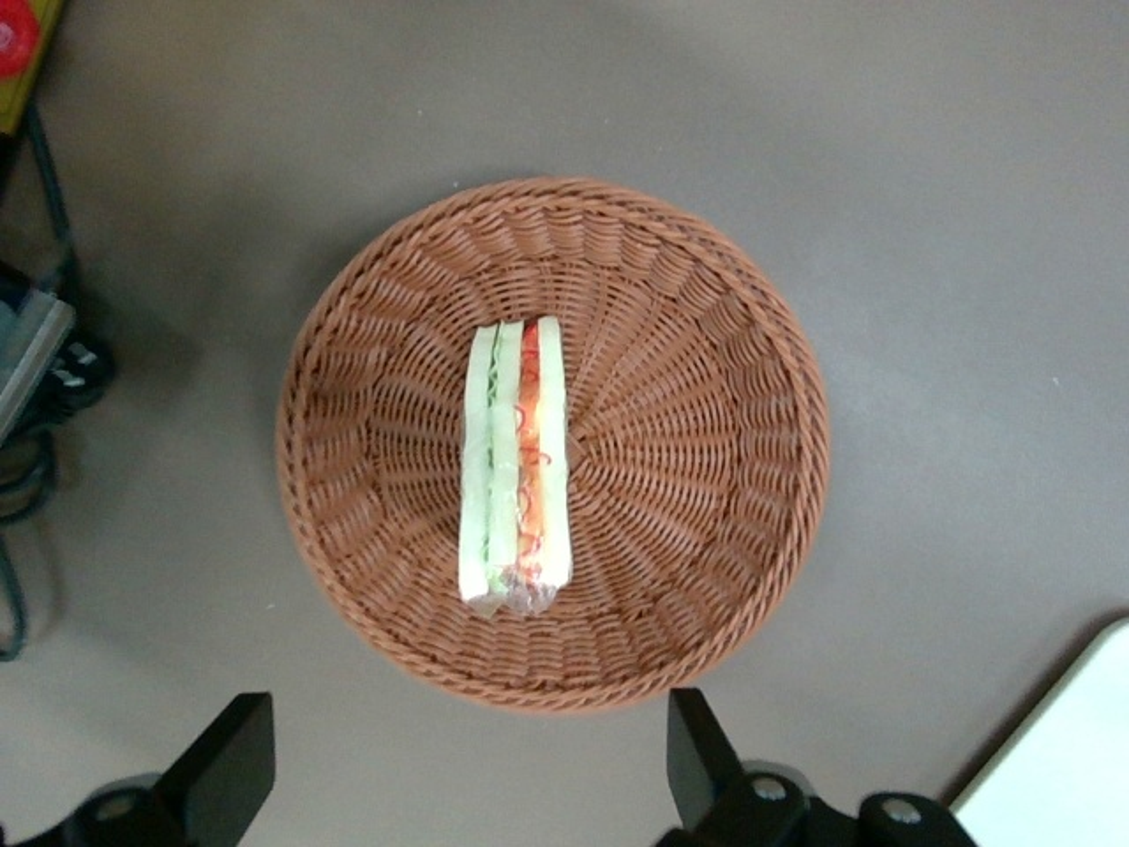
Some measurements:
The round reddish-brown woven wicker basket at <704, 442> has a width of 0.290 m.
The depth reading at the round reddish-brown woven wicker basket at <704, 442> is 0.398 m.
